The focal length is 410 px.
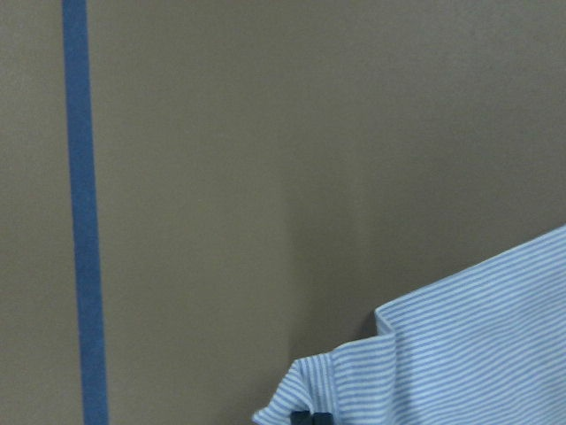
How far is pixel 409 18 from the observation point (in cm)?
18.7

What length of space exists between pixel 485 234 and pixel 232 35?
143mm

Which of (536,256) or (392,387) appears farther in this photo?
(536,256)

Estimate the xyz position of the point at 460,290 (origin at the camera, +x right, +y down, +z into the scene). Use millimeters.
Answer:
(79, 34, 184)

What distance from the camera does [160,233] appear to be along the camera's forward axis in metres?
0.173

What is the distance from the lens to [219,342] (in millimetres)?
174

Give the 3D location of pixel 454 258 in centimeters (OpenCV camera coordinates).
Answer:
(7.7, 2.0, 18.6)

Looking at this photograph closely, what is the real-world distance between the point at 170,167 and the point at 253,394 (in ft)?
0.335

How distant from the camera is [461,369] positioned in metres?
0.181

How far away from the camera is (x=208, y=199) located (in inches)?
6.89

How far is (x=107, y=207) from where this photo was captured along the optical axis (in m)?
0.171

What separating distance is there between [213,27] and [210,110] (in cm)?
3.6

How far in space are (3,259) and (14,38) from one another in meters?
0.091

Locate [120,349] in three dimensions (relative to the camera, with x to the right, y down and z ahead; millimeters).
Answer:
(-67, 55, 169)

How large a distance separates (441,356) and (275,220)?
0.094 m

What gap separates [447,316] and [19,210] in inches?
7.35

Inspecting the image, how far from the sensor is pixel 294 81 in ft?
0.592

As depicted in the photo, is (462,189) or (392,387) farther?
(462,189)

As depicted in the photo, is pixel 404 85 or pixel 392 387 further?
pixel 404 85

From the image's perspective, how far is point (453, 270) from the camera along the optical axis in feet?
0.609

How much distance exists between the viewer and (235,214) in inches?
6.93
